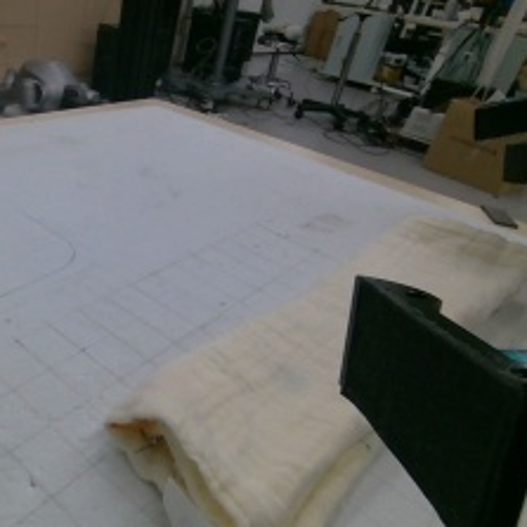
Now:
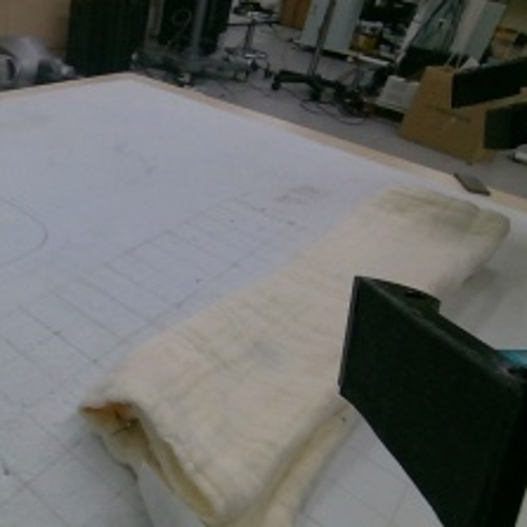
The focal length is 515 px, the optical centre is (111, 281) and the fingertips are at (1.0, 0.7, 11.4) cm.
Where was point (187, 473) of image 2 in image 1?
[212, 492]
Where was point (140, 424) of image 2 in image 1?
[166, 441]
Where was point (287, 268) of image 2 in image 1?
[311, 294]
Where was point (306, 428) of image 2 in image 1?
[329, 453]
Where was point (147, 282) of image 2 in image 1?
[172, 303]
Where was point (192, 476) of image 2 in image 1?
[217, 494]
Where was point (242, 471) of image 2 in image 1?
[266, 492]
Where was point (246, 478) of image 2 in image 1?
[270, 499]
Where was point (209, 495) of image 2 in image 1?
[233, 514]
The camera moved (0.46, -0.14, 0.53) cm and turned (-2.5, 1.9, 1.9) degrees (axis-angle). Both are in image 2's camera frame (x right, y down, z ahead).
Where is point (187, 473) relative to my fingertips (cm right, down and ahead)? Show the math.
In image 1: (212, 492)
Lens distortion: small
Corrected for the turn = (212, 492) rotated by (2.5, -1.9, -1.9) degrees = (199, 462)
Disparity in x = 199 - 187 = 12 px
Pixels from centre = 199 - 111 = 88 px
Depth = (focal length * move right - pixels from centre * move ahead) / disparity = (515 * 0.46 - 88 * 0.53) / 12 = (236.9 - 46.64) / 12 = 190.26 / 12 = 15.9 cm
Right of the camera = (x - centre x) * depth / focal length = (187 - 111) * 15.9 / 515 = 2.3 cm
Down from the camera = (y - centre y) * depth / focal length = (473 - 281) * 15.9 / 515 = 5.9 cm
Offset = (right, down, depth) - fingertips = (2.3, 5.9, 15.9) - (1.0, 0.7, 11.4) = (1.3, 5.2, 4.5) cm
Is that point where the fingertips would close? no
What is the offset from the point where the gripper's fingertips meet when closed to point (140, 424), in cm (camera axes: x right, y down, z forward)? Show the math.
In image 1: (166, 441)
Lens distortion: small
Corrected for the turn = (166, 441) rotated by (2.5, -1.9, -1.9) degrees = (153, 415)
Disparity in x = 153 - 140 = 13 px
Pixels from centre = 153 - 111 = 42 px
Depth = (focal length * move right - pixels from centre * move ahead) / disparity = (515 * 0.46 - 42 * 0.53) / 13 = (236.9 - 22.26) / 13 = 214.64 / 13 = 16.5 cm
Right of the camera = (x - centre x) * depth / focal length = (140 - 111) * 16.5 / 515 = 0.9 cm
Down from the camera = (y - centre y) * depth / focal length = (424 - 281) * 16.5 / 515 = 4.6 cm
Offset = (right, down, depth) - fingertips = (0.9, 4.6, 16.5) - (1.0, 0.7, 11.4) = (-0.1, 3.9, 5.1) cm
Is that point where the fingertips would close? no
